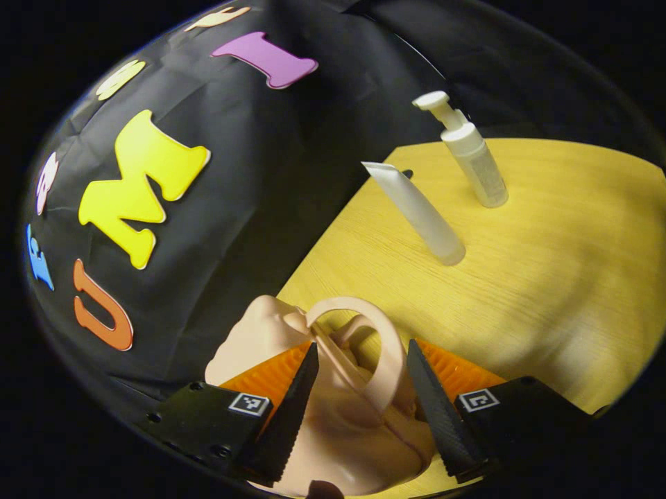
Distance of the spot at pixel (288, 227) from the lens?
1) 212 mm
2) 455 mm
3) 99 mm

2

Distance of the spot at pixel (336, 402) from the lens?
1) 107 mm
2) 310 mm
3) 182 mm
4) 63 mm

1

Distance of the spot at pixel (196, 276) from the lens?
1) 157 mm
2) 394 mm
3) 249 mm

2

Distance of the spot at pixel (390, 102) from the lens?
1) 482 mm
2) 917 mm

1

Distance of the spot at pixel (427, 333) from the lens?
1) 205 mm
2) 779 mm
3) 399 mm

1

Distance of the spot at pixel (423, 271) from the lens?
1) 148 mm
2) 464 mm
3) 262 mm

3

Estimate the real-world distance between the spot at pixel (288, 227) and the spot at pixel (336, 402).
1) 394 mm
2) 2671 mm
3) 745 mm
4) 1411 mm

1

What's the distance to the spot at pixel (275, 141) from the camera position?
1) 688 mm
2) 206 mm
3) 376 mm

3

